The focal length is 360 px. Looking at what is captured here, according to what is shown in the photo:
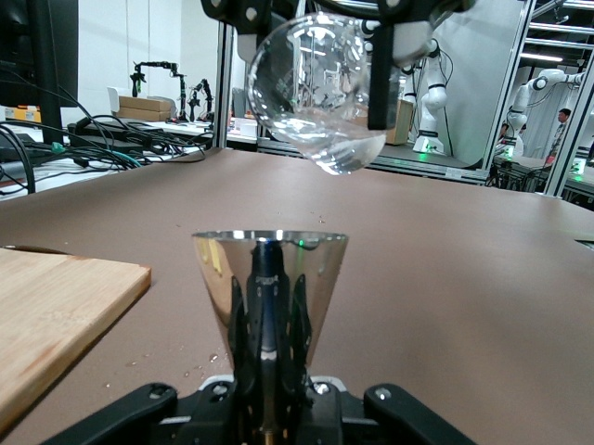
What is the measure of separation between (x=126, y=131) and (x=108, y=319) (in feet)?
2.918

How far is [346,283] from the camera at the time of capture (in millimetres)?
384

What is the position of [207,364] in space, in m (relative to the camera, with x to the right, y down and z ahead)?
(-0.062, 0.092, 0.239)

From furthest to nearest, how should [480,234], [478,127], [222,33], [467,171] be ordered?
[478,127] > [467,171] > [222,33] > [480,234]

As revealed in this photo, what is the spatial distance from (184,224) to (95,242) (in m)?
0.117

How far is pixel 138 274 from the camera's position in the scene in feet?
1.012

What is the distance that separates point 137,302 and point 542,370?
12.99 inches

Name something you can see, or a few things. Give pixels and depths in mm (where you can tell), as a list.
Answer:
- shiny metal cone cup [270, 269]: 98 mm
- beaker [316, 93]

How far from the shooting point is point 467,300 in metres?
0.380

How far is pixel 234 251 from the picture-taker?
96 millimetres

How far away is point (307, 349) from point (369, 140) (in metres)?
0.175

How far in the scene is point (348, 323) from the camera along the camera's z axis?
12.24 inches

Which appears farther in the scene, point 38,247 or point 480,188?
point 480,188

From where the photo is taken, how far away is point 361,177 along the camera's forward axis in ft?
3.570

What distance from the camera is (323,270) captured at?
0.346 feet

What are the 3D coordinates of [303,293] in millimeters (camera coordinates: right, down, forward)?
(1, 19, 103)

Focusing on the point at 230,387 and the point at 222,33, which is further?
the point at 222,33

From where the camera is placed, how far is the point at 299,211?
0.629 meters
